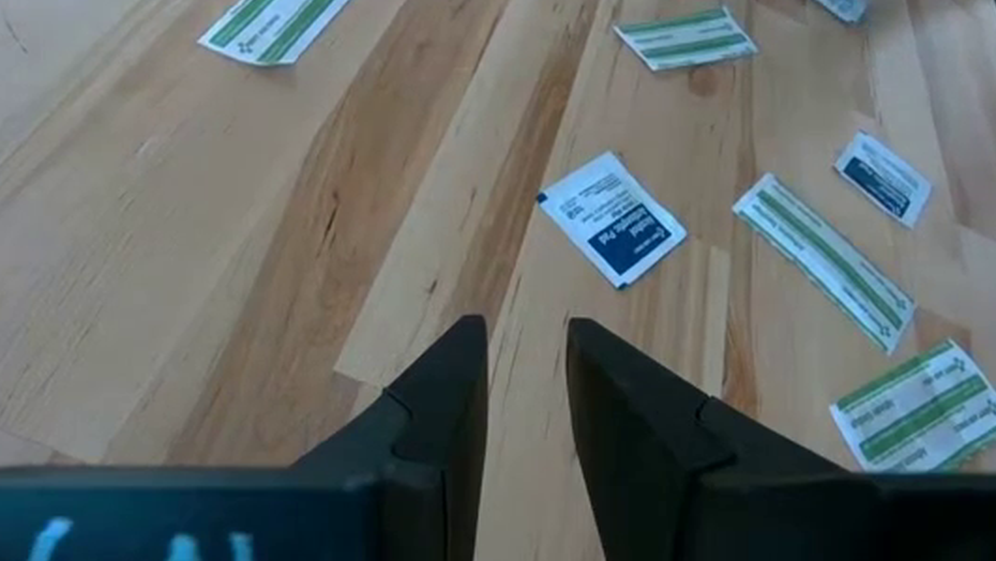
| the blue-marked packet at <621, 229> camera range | 9.8 inches |
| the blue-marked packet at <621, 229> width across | 2.0 inches |
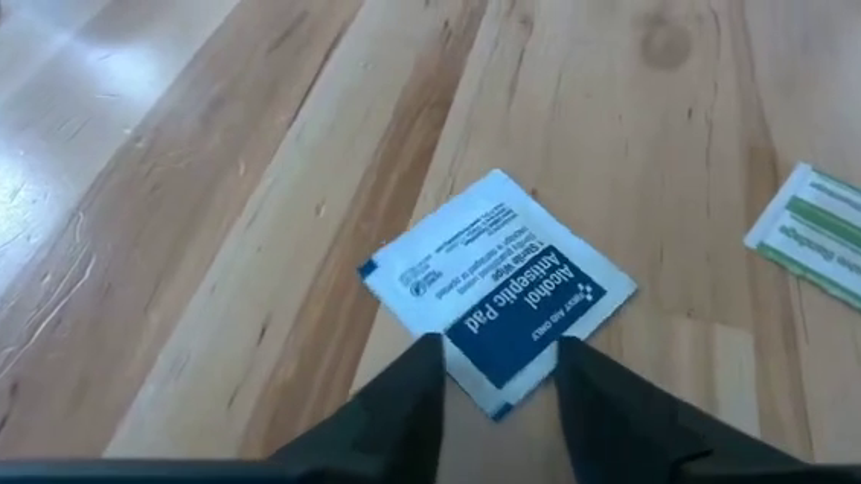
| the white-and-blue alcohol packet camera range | 3.9 inches |
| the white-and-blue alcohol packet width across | 1.4 inches |
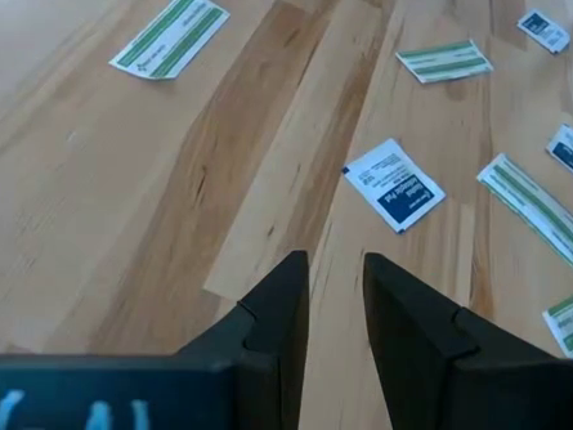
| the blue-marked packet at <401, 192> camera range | 9.8 inches |
